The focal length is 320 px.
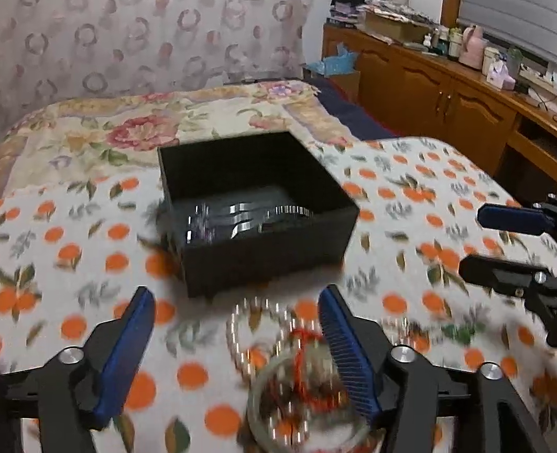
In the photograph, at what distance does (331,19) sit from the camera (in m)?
1.96

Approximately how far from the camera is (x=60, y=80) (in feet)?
4.93

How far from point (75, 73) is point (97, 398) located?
2125mm

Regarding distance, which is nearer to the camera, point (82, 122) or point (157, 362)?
point (157, 362)

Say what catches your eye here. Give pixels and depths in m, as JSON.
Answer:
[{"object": "orange-print blanket", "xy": [39, 272], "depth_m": 0.214}]

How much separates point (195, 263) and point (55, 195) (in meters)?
0.21

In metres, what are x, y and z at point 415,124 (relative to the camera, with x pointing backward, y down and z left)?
(-1.571, -0.533, -0.755)

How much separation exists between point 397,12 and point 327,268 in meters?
1.81

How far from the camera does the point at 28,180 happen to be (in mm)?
679

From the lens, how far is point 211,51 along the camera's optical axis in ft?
6.03

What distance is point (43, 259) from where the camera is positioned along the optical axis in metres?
0.23

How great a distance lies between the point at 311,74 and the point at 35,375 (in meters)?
2.13

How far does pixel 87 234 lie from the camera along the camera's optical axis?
10.03 inches

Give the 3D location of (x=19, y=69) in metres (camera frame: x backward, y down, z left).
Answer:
(-1.314, -0.956, 1.553)

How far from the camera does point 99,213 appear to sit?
0.28 metres

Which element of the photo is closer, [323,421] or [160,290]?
[323,421]

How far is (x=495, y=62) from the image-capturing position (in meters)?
1.12

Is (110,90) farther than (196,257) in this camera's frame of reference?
Yes
